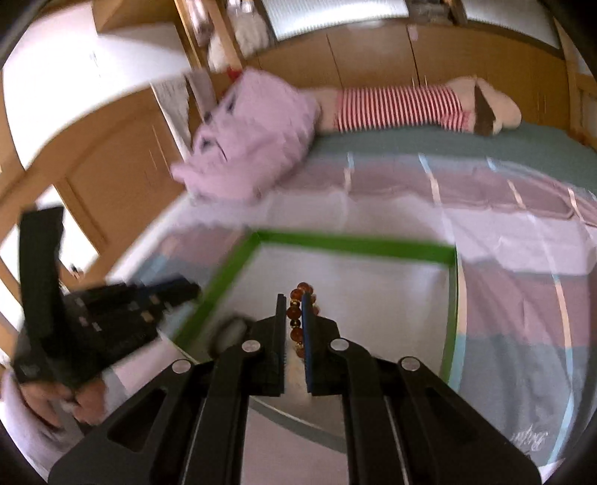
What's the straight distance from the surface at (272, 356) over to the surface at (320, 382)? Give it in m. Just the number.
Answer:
0.020
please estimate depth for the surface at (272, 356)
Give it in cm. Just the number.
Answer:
7.5
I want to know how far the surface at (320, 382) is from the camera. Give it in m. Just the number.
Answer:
0.064
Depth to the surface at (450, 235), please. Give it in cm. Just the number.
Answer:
28.9
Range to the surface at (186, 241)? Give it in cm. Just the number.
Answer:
51.5
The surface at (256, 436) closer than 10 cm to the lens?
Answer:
no
